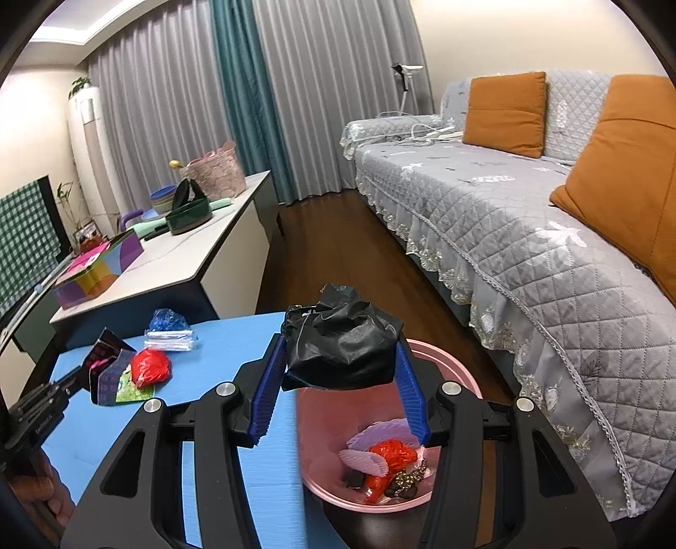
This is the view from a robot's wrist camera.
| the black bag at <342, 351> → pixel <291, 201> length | 214 cm |
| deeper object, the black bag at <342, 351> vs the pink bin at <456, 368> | the pink bin |
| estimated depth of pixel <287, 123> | 179 cm |
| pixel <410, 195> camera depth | 76 cm |
